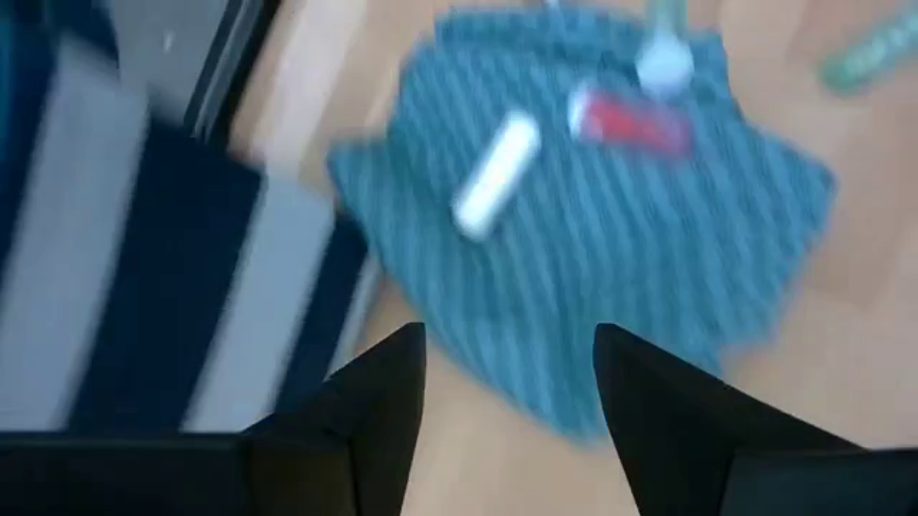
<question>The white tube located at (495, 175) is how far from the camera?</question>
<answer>306 mm.</answer>
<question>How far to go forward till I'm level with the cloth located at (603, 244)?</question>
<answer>184 mm.</answer>
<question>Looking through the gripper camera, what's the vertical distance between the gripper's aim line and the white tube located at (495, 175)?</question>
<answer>Up: 5 mm.</answer>
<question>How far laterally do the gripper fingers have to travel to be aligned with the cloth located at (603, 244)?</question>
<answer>Right: 78 mm.</answer>
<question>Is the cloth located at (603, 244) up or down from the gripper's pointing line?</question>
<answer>Down.</answer>
